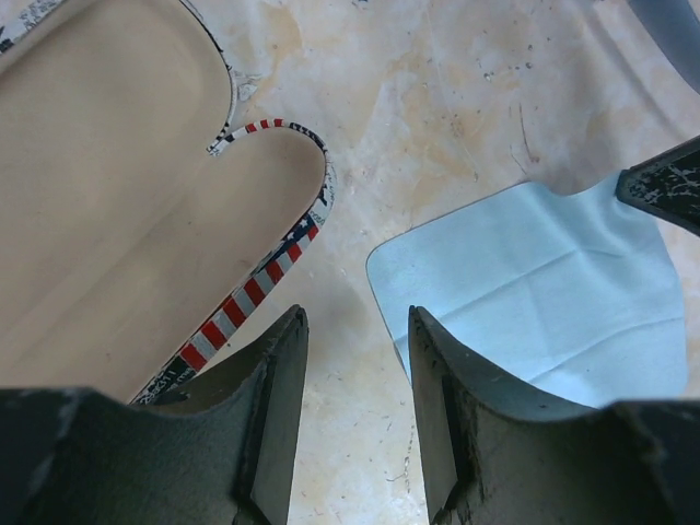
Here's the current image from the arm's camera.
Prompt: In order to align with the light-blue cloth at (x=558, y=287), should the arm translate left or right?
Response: Right, judging by the image.

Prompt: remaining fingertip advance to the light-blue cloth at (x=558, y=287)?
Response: 4 centimetres forward.

